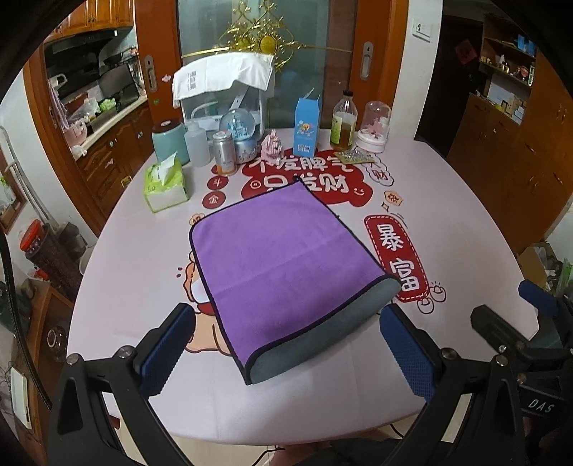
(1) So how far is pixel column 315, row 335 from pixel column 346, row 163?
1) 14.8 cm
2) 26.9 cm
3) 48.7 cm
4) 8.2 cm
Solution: 3)
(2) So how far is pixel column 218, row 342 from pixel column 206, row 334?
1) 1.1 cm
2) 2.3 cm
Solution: 2)
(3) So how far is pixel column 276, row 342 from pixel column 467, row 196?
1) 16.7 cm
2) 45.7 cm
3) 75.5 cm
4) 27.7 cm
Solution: 3)
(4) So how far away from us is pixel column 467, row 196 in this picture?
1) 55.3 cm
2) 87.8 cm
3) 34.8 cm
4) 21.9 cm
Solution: 1)
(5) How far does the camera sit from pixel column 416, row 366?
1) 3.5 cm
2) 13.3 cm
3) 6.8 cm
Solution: 3)
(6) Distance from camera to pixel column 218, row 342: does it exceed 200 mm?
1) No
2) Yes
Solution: 2)
